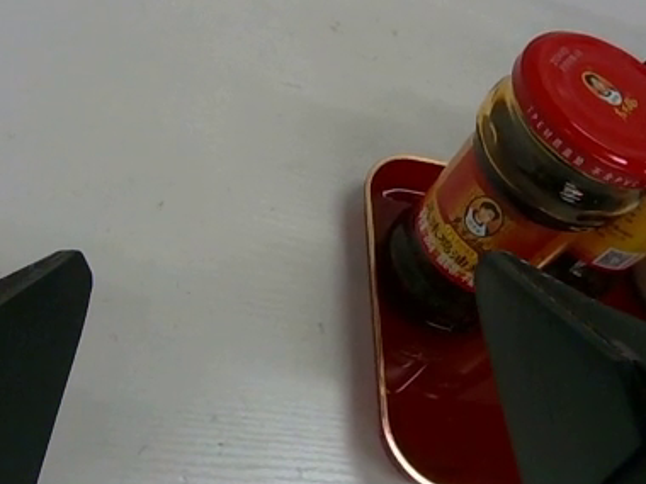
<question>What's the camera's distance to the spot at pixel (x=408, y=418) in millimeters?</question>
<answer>285 millimeters</answer>
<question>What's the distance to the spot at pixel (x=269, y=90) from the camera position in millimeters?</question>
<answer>369 millimeters</answer>
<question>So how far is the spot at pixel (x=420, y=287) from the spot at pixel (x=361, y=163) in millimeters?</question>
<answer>97 millimeters</answer>
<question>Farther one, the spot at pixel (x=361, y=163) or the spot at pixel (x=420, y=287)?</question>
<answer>the spot at pixel (x=361, y=163)</answer>
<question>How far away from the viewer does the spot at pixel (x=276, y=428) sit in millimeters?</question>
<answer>271 millimeters</answer>
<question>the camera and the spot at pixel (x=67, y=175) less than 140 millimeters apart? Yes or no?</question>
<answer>no</answer>
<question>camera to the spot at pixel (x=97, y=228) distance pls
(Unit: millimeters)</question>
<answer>291 millimeters</answer>
